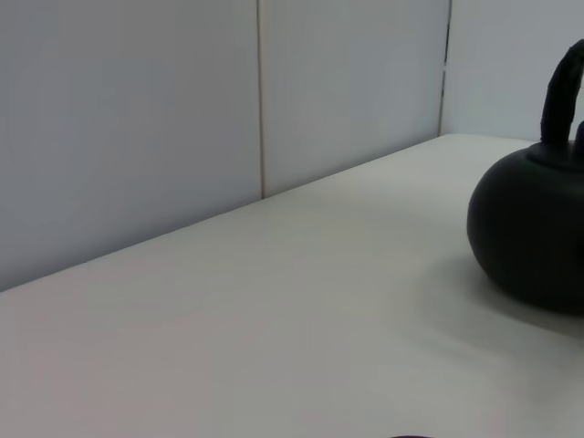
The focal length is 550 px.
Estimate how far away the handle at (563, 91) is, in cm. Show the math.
Real size ≈ 1.7 cm
Endpoints: (549, 88), (576, 94)
Size in pixels = √((576 − 549)² + (94 − 88)²) = 28 px
Depth = focal length × real size / size in pixels = 550 × 1.7 / 28 = 33.4 cm
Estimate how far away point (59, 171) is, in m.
0.39
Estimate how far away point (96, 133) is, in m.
0.41
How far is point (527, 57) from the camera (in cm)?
75.2
